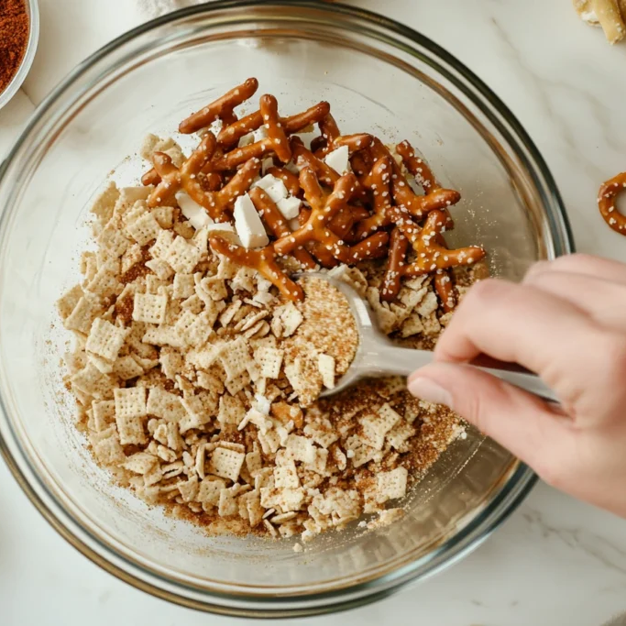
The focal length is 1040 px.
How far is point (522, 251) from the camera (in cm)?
43.8
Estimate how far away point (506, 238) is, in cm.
43.9
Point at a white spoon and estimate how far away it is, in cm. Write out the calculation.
Pixel: (407, 358)
Opposite edges: (298, 276), (555, 398)
Size in pixels = √((555 - 298)² + (398 - 276)²) = 284 px
True size ≈ 11.1 cm
Distance = focal length × true size / size in pixels = 1040 × 11.1 / 284 = 40.6 cm
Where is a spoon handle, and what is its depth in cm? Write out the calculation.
Pixel: (424, 356)
Opposite edges: (367, 355), (553, 390)
Size in pixels = √((553 - 367)² + (390 - 355)²) = 189 px
True size ≈ 7.3 cm
Distance = focal length × true size / size in pixels = 1040 × 7.3 / 189 = 40.2 cm
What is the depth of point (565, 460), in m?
0.320
